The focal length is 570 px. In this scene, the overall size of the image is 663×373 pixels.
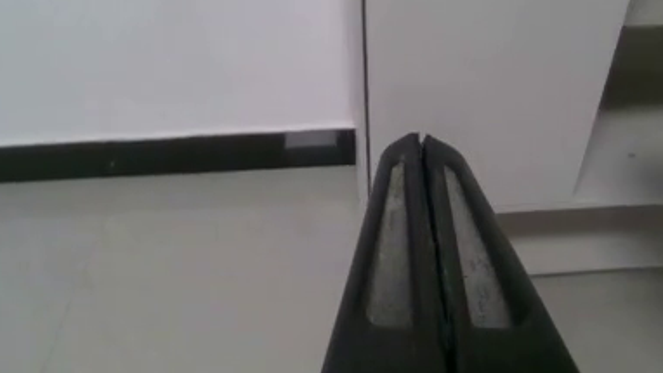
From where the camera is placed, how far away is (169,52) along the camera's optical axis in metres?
0.61

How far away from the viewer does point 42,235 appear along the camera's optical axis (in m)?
0.65

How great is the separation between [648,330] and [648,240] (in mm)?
109

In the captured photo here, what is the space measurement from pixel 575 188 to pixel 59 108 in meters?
0.56

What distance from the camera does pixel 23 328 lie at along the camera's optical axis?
574 mm

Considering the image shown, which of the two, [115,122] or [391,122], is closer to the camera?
[391,122]

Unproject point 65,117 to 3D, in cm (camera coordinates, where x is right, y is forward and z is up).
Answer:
(-30.1, 65.9, 7.9)

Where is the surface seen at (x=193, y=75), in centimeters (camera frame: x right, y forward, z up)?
(-15.1, 63.0, 12.2)

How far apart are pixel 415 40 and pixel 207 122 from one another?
340mm

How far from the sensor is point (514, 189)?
498 millimetres

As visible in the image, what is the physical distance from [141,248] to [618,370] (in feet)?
1.65

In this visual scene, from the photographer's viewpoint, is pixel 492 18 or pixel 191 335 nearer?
pixel 492 18

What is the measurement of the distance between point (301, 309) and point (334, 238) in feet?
0.31

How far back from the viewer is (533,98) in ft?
1.42

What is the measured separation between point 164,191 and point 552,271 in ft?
1.49

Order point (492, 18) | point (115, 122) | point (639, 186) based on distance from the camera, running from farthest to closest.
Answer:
1. point (115, 122)
2. point (639, 186)
3. point (492, 18)

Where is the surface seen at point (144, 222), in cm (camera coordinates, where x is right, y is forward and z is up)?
(-21.1, 65.8, -4.1)

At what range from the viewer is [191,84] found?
0.64 meters

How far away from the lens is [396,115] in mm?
438

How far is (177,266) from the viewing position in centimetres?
61.5

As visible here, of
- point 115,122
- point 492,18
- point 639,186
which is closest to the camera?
point 492,18

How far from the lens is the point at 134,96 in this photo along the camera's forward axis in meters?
0.64

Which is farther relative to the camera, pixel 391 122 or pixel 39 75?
pixel 39 75
